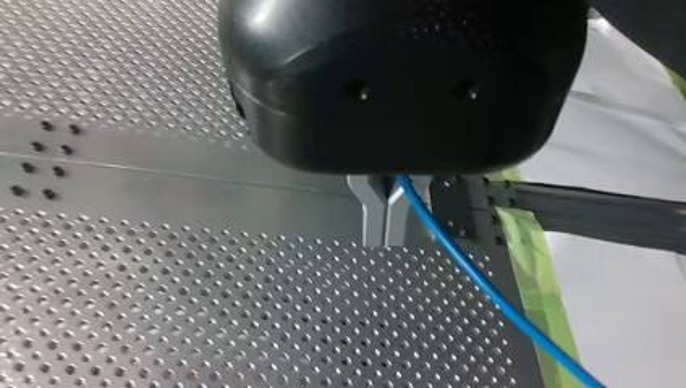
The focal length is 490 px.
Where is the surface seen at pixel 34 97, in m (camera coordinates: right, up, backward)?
(-0.364, 0.129, -0.571)

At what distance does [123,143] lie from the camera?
0.56 metres

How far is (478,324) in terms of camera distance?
525 millimetres

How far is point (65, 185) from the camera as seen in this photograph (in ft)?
1.69

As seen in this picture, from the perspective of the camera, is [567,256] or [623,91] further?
[623,91]

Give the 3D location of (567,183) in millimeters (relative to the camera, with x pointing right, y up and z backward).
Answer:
(300, 35, -677)

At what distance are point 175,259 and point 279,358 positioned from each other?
144 mm

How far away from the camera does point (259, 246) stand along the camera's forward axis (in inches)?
20.56

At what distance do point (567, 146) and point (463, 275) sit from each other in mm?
302

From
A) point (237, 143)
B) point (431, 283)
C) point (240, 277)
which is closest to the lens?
point (240, 277)

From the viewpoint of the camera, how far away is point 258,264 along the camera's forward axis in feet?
1.67

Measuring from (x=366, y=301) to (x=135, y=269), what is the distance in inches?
9.13

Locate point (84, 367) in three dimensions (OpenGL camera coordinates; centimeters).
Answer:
(-22.6, -13.6, -42.3)

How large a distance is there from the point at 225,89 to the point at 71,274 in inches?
11.68

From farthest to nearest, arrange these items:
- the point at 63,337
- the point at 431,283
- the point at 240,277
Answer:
the point at 431,283 → the point at 240,277 → the point at 63,337

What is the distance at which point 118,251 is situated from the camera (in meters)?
0.49

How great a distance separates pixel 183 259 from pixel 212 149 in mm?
149

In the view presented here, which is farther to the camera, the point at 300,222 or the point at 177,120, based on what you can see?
the point at 177,120

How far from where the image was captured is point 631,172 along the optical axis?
2.364 feet

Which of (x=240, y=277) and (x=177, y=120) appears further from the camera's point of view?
(x=177, y=120)

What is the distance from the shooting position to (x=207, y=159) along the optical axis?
57.2cm

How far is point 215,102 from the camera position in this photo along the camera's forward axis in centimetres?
62.5

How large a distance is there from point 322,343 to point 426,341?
107 mm
